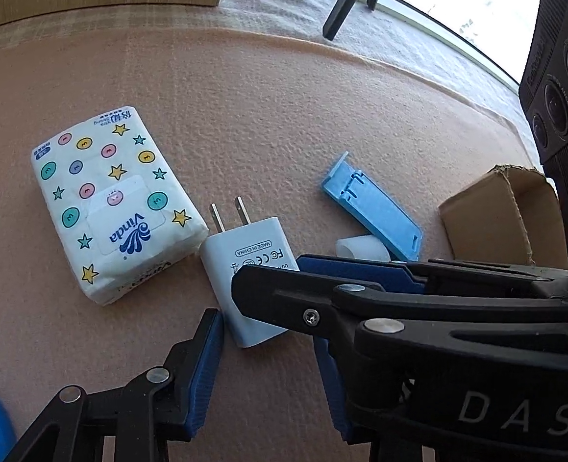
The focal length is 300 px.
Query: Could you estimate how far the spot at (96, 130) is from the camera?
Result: Somewhere near 10.5 cm.
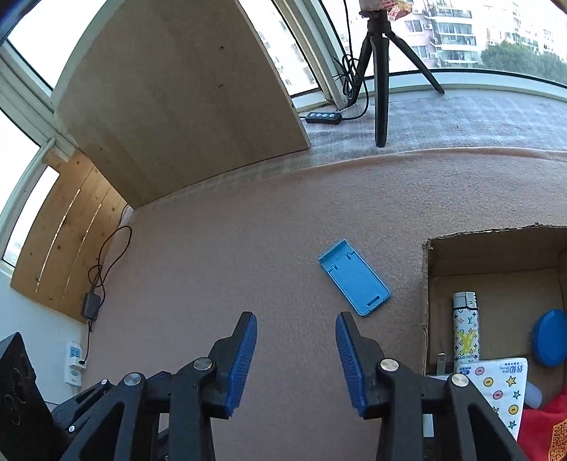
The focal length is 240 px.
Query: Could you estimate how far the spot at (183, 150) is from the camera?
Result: Somewhere near 42.1 cm.
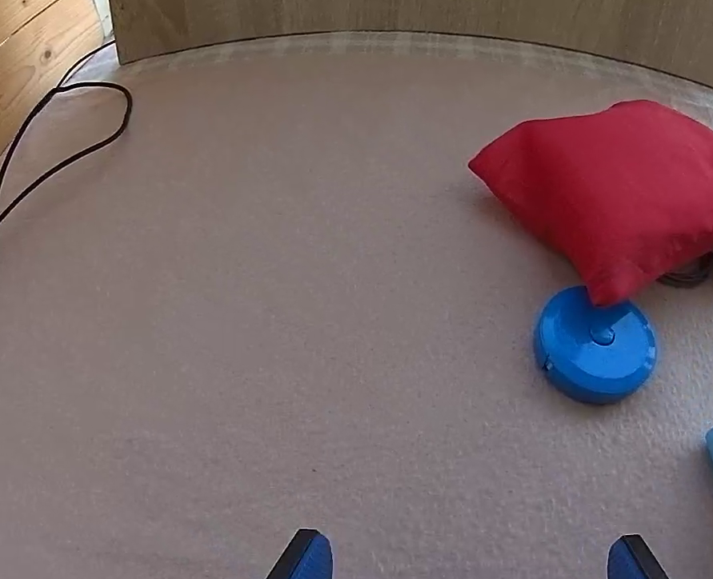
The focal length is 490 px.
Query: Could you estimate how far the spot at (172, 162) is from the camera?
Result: Somewhere near 28.7 cm.
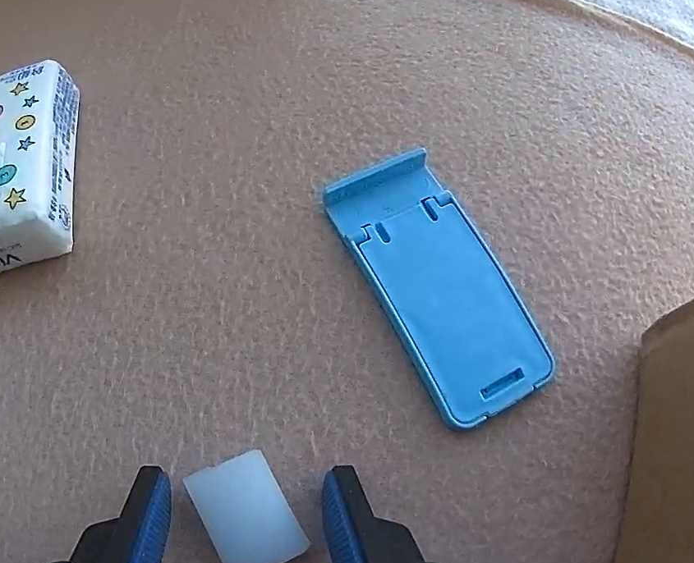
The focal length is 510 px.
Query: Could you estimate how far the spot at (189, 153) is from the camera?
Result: Somewhere near 15.8 cm.
